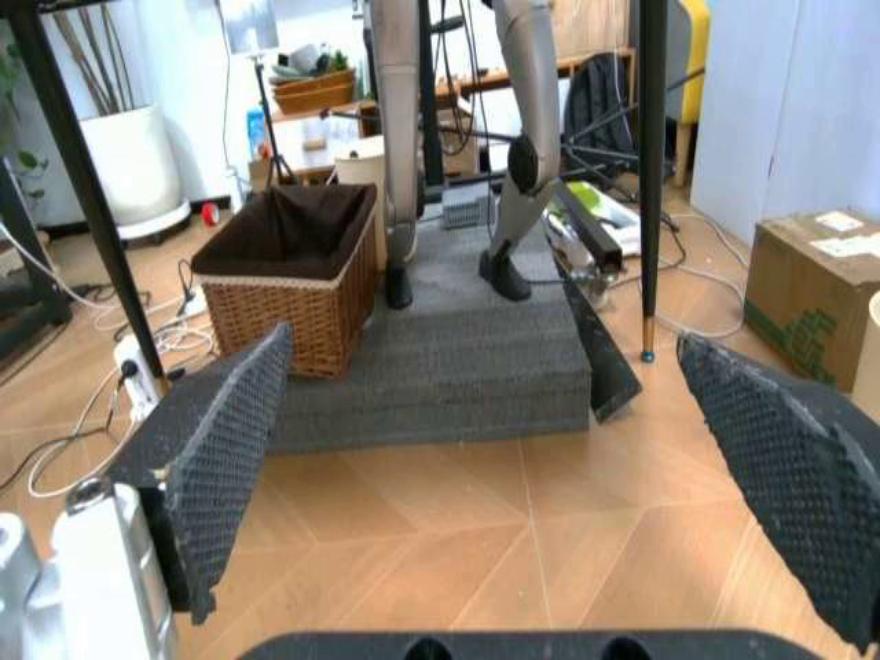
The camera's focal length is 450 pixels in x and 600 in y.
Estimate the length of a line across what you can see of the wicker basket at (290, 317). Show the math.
Physical span ≈ 40.7 cm
Opposite edges: (218, 344), (376, 286)
Span in pixels = √((376 − 218)² + (344 − 286)²) = 168 px
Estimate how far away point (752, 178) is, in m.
1.41
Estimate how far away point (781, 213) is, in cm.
130.8
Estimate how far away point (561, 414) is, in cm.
93.6
